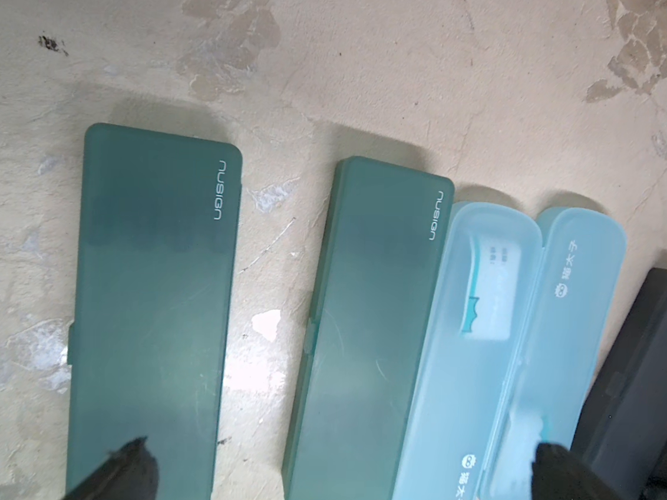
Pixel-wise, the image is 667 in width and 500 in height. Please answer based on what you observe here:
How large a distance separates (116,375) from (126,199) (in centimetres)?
7.8

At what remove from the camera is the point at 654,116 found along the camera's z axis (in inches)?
11.55

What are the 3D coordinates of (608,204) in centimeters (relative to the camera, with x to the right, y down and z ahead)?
(21.2, -3.3, 29.5)

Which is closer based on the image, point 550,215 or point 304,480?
point 304,480

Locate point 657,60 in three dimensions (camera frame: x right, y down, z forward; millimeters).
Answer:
(246, -134, 286)

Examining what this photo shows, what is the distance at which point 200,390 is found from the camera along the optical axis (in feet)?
0.68

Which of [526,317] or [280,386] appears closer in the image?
[280,386]

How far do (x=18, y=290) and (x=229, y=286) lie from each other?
0.332 ft

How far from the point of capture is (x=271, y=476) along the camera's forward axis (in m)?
0.25

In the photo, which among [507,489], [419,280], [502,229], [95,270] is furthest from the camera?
[507,489]

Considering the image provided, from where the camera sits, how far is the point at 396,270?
224mm

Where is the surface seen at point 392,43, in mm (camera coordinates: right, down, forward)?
(35, -115, 230)

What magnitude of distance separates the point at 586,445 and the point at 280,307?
0.27 meters

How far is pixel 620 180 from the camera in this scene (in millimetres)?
294

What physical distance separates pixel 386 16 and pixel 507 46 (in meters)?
0.09

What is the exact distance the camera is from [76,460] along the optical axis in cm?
19.4

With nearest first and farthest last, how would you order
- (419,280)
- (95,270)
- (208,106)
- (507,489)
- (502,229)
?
1. (95,270)
2. (208,106)
3. (419,280)
4. (502,229)
5. (507,489)

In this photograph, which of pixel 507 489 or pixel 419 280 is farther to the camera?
pixel 507 489

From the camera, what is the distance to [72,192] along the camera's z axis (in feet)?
0.65

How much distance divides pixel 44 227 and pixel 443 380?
237mm

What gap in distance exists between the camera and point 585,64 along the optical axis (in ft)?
0.88

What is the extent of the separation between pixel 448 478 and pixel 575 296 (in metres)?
0.15

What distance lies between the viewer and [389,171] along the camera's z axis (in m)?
0.21
